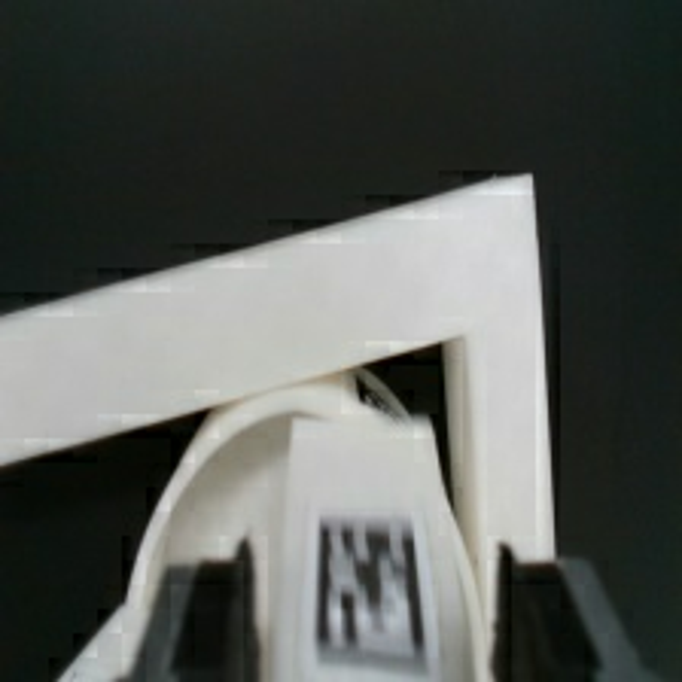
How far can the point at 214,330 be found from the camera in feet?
0.398

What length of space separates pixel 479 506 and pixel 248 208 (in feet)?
0.278

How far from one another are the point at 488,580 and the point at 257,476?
0.227 feet

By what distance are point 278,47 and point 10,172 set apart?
0.084 m

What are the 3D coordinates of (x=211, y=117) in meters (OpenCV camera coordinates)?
(-0.041, -0.037, 0.147)

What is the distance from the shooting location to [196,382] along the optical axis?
0.401 feet

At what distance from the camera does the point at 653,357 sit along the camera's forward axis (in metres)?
0.159

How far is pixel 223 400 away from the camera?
123mm

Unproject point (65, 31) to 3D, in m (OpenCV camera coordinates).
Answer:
(-0.083, -0.051, 0.143)

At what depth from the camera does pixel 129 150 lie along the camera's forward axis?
0.147m

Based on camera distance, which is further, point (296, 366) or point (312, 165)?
point (312, 165)

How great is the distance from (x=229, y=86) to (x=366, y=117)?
0.042 meters

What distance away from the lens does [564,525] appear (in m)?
0.163

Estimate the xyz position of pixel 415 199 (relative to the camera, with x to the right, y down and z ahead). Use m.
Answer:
(0.022, -0.024, 0.152)

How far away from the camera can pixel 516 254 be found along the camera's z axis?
4.91 inches

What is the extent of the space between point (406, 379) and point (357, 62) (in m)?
0.058

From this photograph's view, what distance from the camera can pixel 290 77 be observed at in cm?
14.7

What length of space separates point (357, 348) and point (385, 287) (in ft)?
0.037

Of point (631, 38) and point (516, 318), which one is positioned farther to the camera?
point (631, 38)

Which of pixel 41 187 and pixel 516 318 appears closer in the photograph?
pixel 516 318

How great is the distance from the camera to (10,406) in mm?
120
